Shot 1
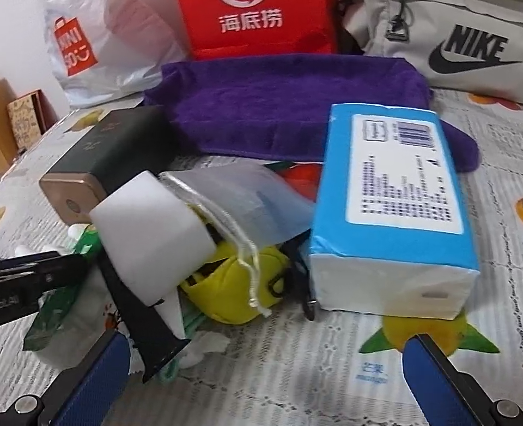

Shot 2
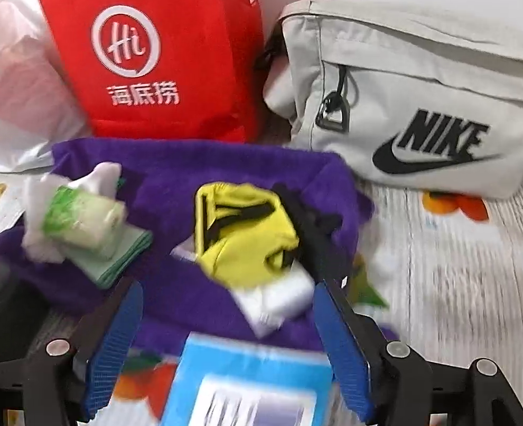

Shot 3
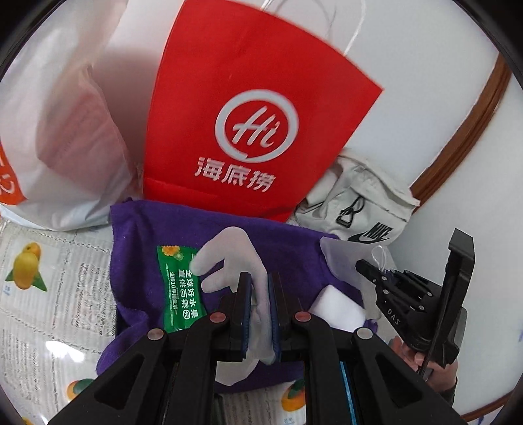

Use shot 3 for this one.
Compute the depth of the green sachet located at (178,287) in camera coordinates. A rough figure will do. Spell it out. two hundred four millimetres
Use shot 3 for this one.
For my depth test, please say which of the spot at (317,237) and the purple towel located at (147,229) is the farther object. the spot at (317,237)
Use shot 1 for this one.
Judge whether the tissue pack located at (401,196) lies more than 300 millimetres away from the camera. no
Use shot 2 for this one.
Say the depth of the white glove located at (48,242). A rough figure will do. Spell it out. two hundred sixty-eight millimetres
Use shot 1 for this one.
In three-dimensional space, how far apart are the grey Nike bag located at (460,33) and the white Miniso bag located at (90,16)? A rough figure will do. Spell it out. five hundred nineteen millimetres
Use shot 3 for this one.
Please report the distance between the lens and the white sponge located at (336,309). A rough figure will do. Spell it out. two hundred forty-four millimetres
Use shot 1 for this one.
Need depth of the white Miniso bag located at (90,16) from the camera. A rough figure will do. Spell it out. three hundred ninety-two millimetres
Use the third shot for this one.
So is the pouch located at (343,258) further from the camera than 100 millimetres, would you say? yes
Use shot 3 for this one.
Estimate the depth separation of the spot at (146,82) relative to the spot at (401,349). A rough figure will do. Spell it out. forty-one millimetres
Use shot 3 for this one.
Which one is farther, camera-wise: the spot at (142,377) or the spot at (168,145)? the spot at (168,145)
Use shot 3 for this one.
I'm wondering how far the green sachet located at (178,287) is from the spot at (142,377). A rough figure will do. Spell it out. one hundred seventy-three millimetres
